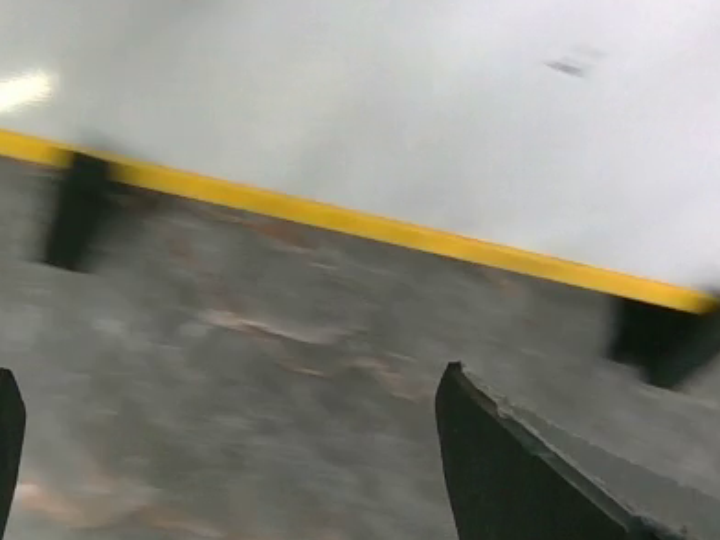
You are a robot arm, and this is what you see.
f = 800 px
1. Does the whiteboard near column 493, row 79 fall at a range of less than 8.5 centimetres from the camera?
No
2. i need the depth for the spot at pixel column 663, row 147
Measure in centimeters. Just the number.
18
3. Let me check the distance from the spot at pixel column 206, row 177 to the whiteboard near column 493, row 79. Measure in centimeters. Just the number.
6
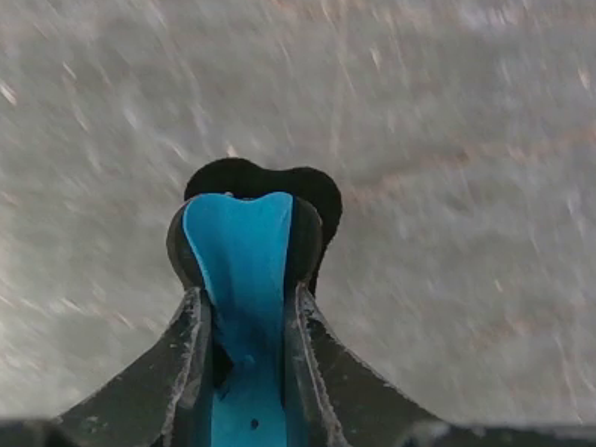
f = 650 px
4. Does the spot at pixel column 196, row 410 fall at a range of less than 5 centimetres from the camera?
No
5. i need the depth for the blue eraser near column 239, row 243
Measure in centimeters. Just the number.
13
6. Let me check the distance from the blue eraser near column 239, row 243 to the spot at pixel column 503, row 410. Measure in centimeters. Just the number.
13
